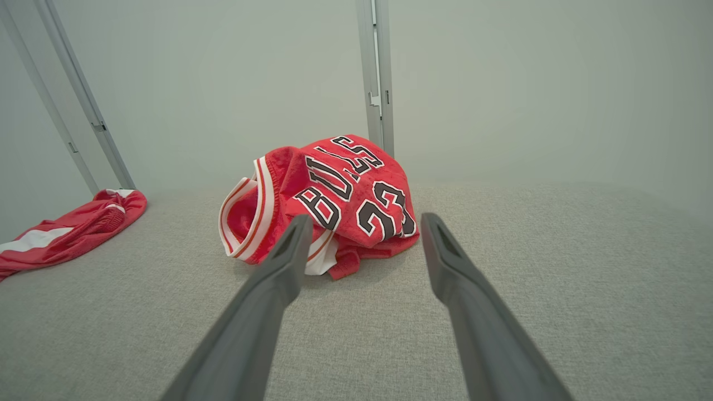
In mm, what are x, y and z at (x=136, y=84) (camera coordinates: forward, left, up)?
(883, 730, 386)

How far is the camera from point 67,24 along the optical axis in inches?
32.87

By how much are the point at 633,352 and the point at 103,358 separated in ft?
1.491

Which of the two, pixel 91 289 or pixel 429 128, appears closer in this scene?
pixel 91 289

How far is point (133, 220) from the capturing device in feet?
1.586

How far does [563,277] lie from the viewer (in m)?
0.265

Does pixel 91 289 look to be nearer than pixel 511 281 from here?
No

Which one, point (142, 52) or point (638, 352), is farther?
point (142, 52)

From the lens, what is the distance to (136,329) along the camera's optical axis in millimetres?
270

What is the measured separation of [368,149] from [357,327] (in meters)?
0.204

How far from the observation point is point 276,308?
7.3 cm

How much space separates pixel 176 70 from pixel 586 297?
1081 millimetres

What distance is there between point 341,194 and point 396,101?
571 mm

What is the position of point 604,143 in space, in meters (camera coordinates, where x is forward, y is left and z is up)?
(0.675, -0.630, 0.145)

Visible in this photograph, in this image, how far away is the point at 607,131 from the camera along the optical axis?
26.05 inches

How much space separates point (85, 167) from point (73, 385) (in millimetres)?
1006

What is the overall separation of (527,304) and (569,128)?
64.5 centimetres

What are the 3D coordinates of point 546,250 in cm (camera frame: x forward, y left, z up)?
(30.2, -21.2, -5.5)

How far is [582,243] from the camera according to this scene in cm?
30.8

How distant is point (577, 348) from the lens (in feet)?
0.671

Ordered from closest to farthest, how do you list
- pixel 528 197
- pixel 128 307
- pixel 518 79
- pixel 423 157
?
pixel 128 307, pixel 528 197, pixel 518 79, pixel 423 157

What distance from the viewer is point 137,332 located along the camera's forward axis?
10.54 inches

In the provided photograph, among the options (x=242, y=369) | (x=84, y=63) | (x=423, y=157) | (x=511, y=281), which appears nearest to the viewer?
(x=242, y=369)
